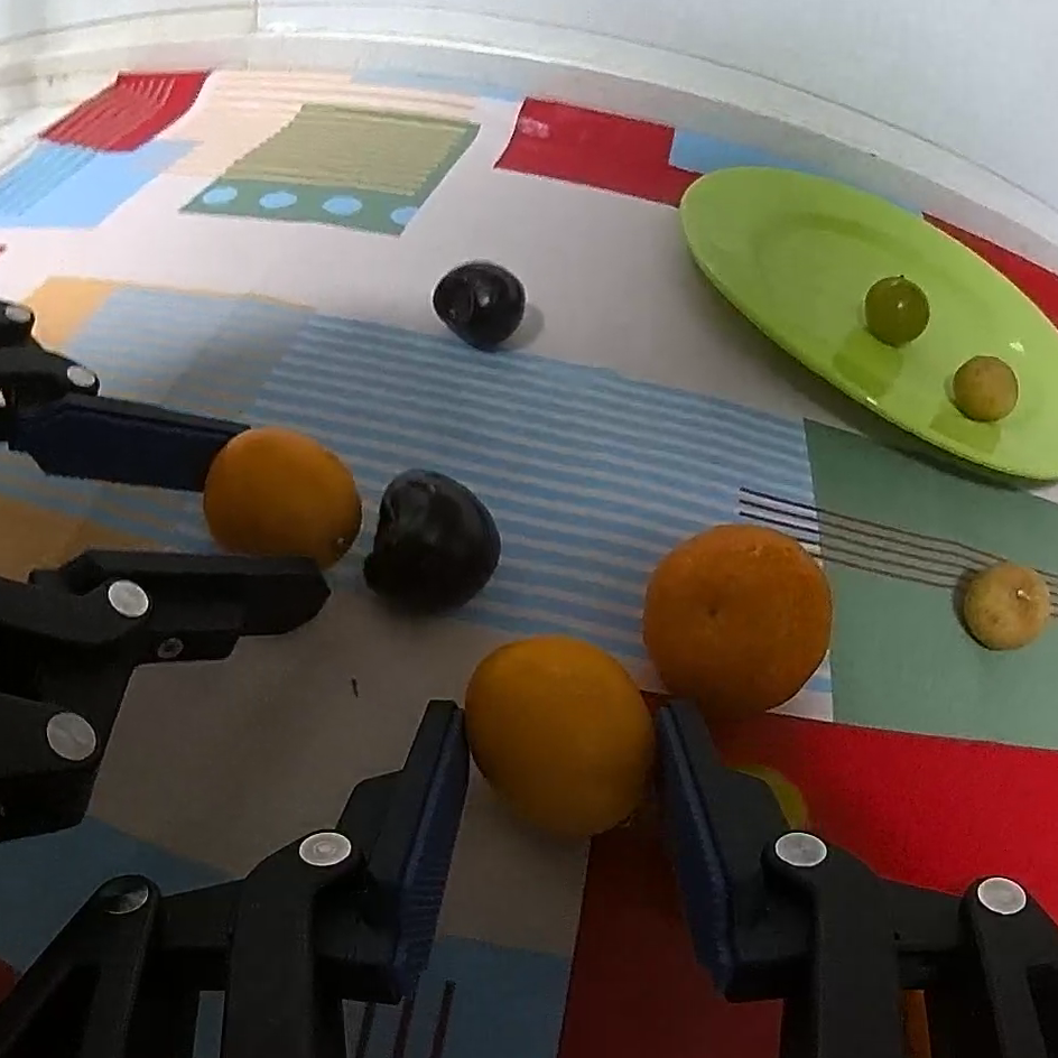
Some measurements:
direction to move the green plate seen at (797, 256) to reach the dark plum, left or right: left
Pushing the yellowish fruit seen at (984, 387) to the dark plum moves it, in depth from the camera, closer
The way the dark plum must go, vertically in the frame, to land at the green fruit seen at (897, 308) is up.
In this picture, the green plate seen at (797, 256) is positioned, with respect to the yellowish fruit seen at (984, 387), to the left.
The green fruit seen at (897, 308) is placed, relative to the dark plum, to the right in this shot.
